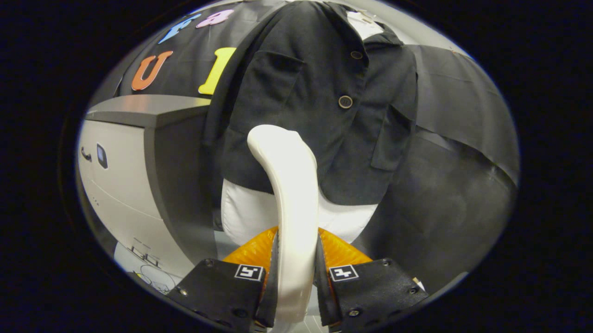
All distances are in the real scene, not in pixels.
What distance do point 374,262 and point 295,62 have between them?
25.7cm

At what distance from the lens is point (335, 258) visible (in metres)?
0.082

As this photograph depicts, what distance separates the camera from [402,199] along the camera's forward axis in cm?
50.1

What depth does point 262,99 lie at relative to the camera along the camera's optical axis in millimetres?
176

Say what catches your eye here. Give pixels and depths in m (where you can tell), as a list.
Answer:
- grey cabinet (139, 162)
- patch pocket (274, 78): 0.165 m
- garment steamer (289, 194)
- dark jacket (324, 106): 0.191 m

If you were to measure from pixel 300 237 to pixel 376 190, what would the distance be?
0.233 meters

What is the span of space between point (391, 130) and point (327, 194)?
184mm

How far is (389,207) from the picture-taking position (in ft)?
1.814

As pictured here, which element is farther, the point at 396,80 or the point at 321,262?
the point at 396,80

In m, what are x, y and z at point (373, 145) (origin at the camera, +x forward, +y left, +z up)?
(0.236, -0.126, 0.047)

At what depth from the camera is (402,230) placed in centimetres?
46.6

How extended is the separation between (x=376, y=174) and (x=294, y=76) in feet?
0.787

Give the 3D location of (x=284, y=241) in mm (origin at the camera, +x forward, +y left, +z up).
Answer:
(100, 12, -62)

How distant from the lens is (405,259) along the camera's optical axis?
0.395m

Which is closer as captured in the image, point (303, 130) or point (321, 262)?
point (321, 262)

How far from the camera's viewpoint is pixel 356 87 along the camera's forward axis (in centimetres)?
18.6

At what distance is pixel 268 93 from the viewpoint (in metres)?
0.174

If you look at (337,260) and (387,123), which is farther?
(387,123)
